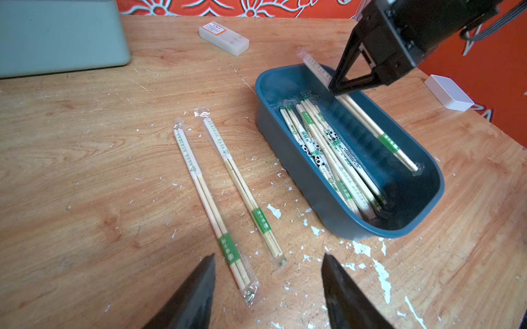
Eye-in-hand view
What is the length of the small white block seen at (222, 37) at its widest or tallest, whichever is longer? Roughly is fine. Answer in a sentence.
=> It measures roughly 10 centimetres.
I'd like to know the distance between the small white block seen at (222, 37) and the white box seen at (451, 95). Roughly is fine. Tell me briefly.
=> Best guess: 58 centimetres.
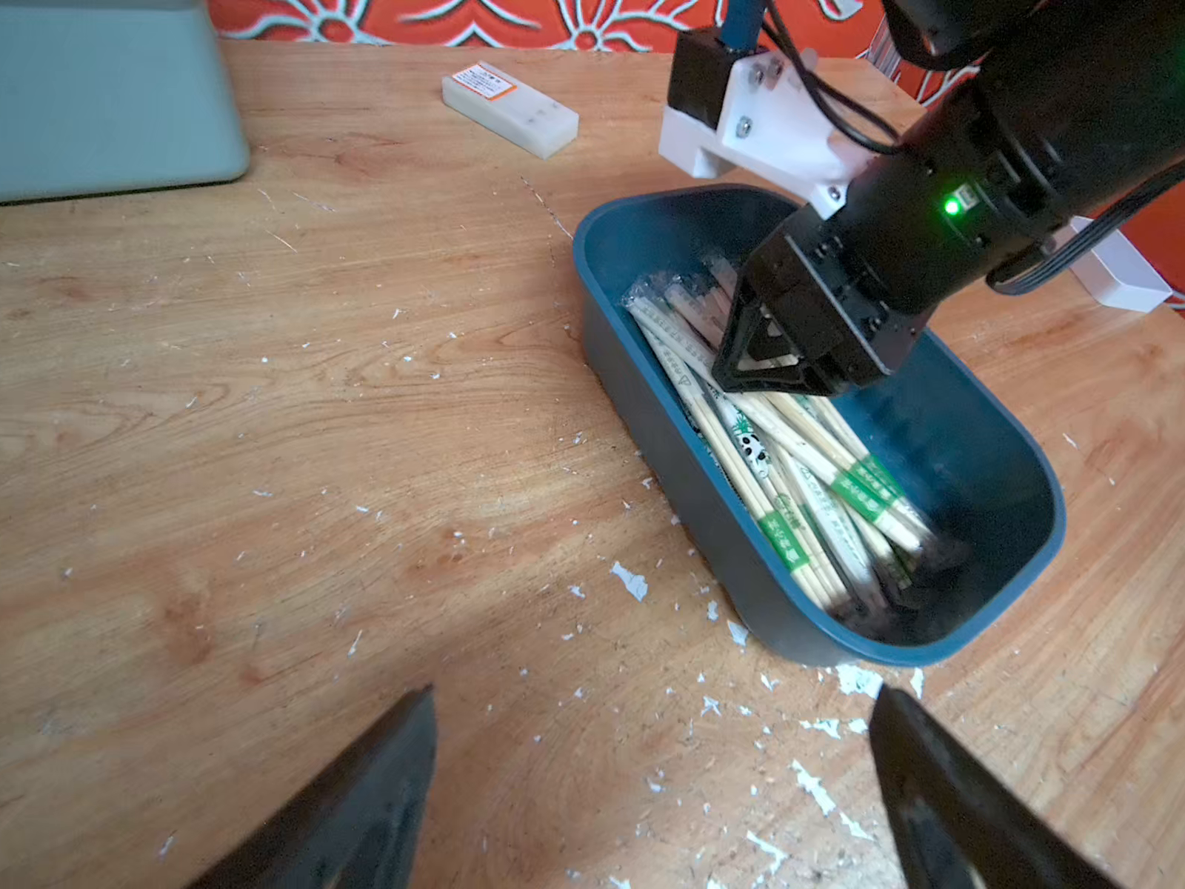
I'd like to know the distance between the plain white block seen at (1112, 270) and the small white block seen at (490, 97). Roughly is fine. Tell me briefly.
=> Best guess: 59 centimetres.
